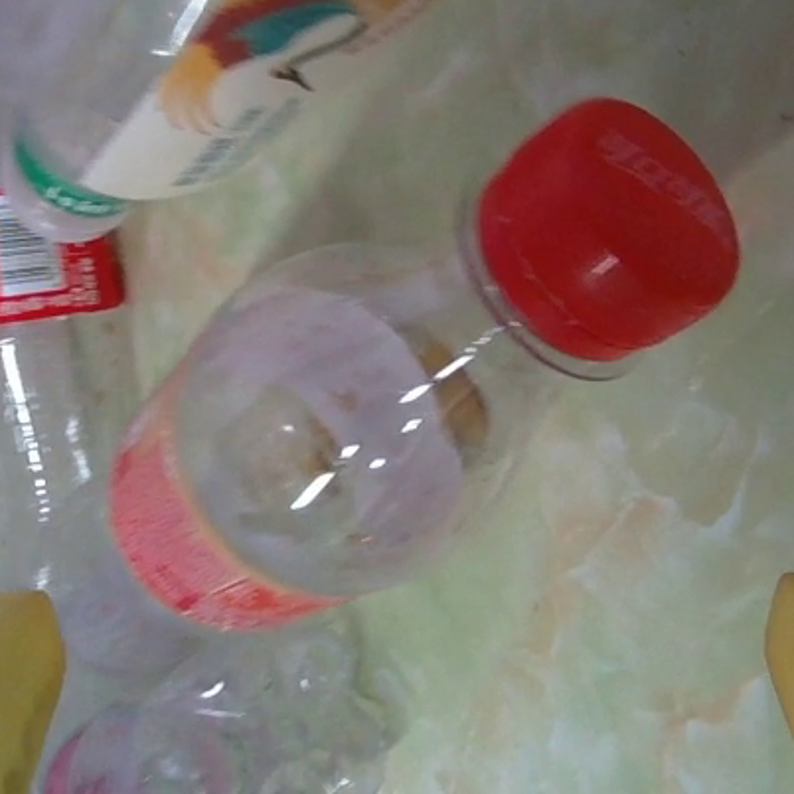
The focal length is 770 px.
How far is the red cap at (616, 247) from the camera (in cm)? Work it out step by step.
True size ≈ 2.7 cm
Opposite edges: (535, 136), (677, 331)
Apparent size = sqrt((677 - 535)^2 + (331 - 136)^2) = 241 px
Depth = focal length * true size / apparent size = 770 * 2.7 / 241 = 8.6 cm
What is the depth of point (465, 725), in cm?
18.1
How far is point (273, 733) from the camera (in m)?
0.188
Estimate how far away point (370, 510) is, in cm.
12.3
